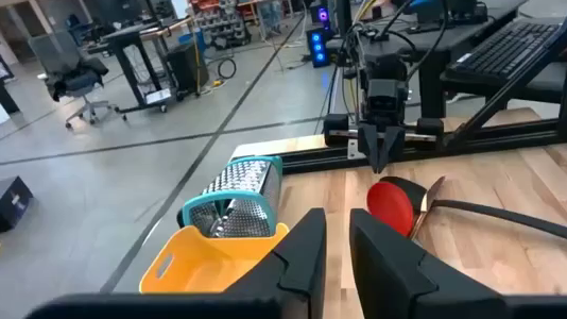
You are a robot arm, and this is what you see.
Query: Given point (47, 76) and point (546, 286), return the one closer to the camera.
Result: Point (546, 286).
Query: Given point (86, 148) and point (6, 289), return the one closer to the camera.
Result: Point (6, 289).
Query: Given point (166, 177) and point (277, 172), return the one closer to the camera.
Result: Point (277, 172).
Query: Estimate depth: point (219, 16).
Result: 492 centimeters.
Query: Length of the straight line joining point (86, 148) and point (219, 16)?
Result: 250 centimeters.
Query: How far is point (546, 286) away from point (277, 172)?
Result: 48 centimeters.
